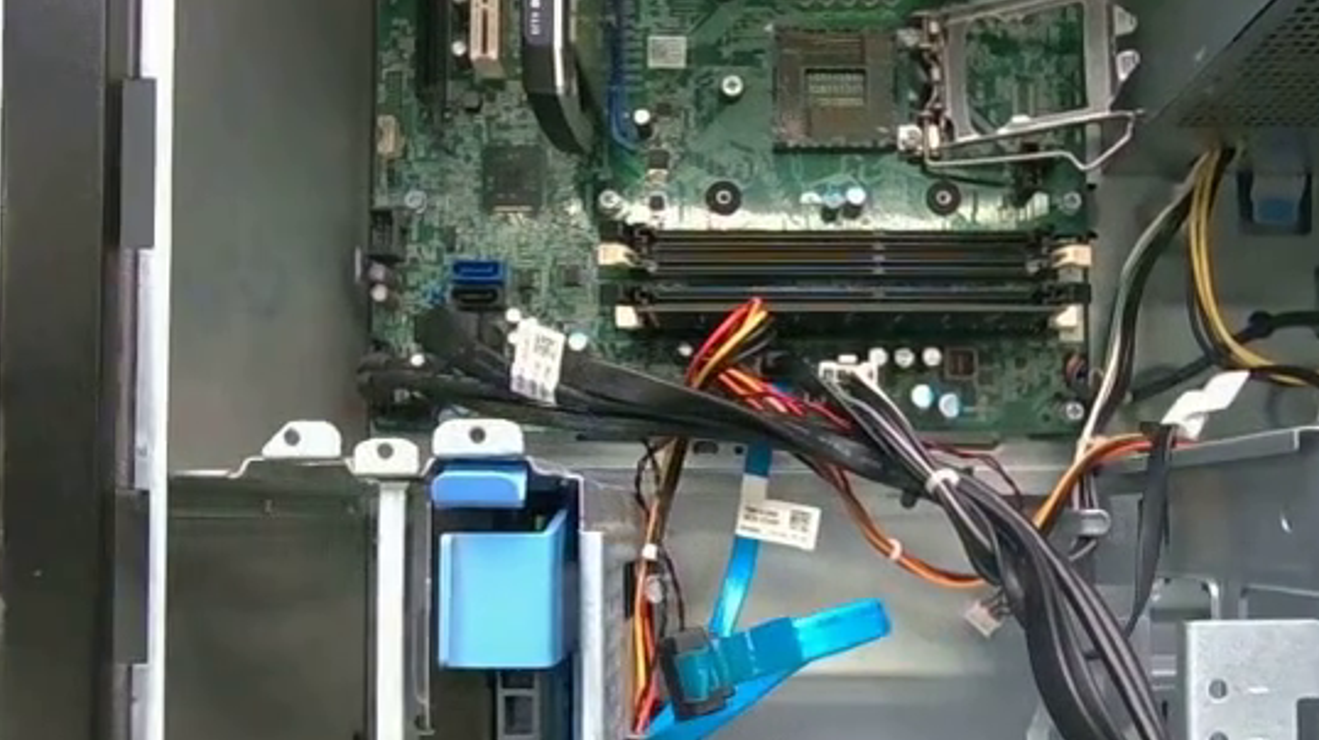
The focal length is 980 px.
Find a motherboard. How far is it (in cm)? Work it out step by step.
Pixel: (668, 106)
Edge pixels: (376, 140), (1088, 170)
Span in pixels = sqrt((1088 - 376)^2 + (170 - 140)^2) = 713 px
Physical span: about 24.1 cm
Distance = focal length * physical span / span in pixels = 980 * 24.1 / 713 = 33.1 cm
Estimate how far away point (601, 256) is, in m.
0.311
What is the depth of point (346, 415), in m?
0.309
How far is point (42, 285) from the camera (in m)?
0.171
